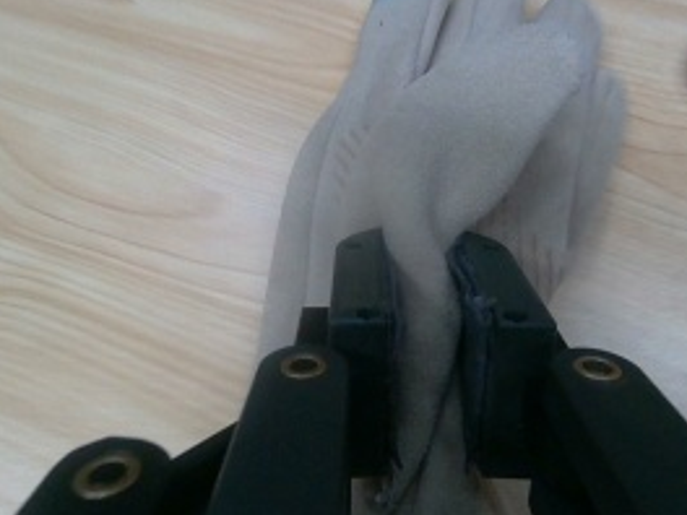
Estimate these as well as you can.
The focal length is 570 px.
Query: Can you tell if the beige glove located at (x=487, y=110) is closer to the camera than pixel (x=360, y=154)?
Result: Yes
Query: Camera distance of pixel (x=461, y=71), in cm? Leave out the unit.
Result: 11.7
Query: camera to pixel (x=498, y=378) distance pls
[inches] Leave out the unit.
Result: 3.0
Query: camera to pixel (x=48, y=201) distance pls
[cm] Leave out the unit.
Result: 16.3
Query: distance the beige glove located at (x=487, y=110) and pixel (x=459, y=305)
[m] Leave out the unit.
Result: 0.041
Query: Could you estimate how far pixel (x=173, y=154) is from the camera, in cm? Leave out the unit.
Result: 16.5
